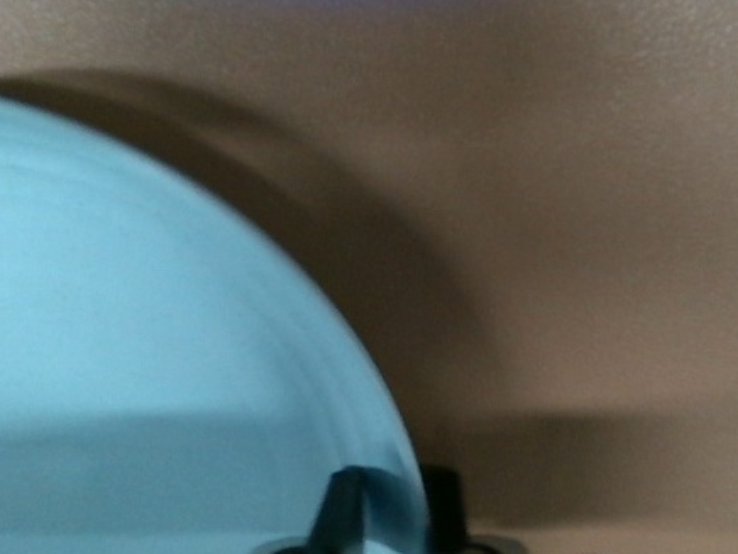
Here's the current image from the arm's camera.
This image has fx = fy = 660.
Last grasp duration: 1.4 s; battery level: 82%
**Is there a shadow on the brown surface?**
Yes, there is a dark shadow on the brown surface.

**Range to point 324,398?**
Roughly 14.8 cm.

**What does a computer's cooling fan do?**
It moves air through the computer to keep its parts from overheating.

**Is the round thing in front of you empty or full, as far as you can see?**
The part of it I can see is empty.

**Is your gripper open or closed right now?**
Slightly open, around the rim.

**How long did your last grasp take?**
My last grasp took 1.4 seconds.

